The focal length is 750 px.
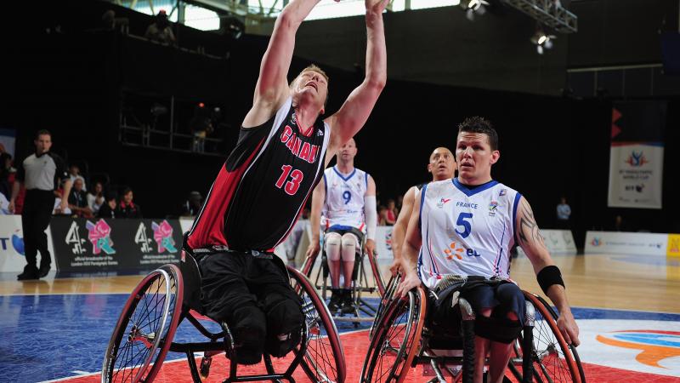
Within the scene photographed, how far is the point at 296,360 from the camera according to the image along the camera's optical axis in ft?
9.76

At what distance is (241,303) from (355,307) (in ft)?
12.4

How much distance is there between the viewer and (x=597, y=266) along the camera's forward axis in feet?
48.2

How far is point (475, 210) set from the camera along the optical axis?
11.0 ft

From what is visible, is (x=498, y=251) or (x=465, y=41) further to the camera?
(x=465, y=41)

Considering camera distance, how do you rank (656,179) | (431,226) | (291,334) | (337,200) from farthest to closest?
(656,179)
(337,200)
(431,226)
(291,334)

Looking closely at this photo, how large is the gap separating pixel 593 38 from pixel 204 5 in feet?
37.1

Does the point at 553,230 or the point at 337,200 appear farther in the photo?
the point at 553,230

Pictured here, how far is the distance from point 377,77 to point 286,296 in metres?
1.08

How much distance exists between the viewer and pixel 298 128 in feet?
10.3

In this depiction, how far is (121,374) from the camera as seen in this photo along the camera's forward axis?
426 centimetres

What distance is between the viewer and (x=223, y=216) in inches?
119

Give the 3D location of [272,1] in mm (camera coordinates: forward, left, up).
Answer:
(21844, 1961, 5512)

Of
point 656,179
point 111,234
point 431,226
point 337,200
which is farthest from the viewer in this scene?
point 656,179

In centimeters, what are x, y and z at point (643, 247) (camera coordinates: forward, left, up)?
(2023, -814, -150)

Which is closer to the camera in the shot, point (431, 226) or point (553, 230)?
point (431, 226)

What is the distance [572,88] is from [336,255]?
18.0 m

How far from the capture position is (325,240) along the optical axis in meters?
6.62

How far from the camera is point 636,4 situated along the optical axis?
70.6 feet

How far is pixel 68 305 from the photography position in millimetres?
6719

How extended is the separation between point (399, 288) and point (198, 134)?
41.0 feet

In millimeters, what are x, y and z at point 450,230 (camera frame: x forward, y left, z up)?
(3389, -499, -174)

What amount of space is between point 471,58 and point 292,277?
20.4 metres
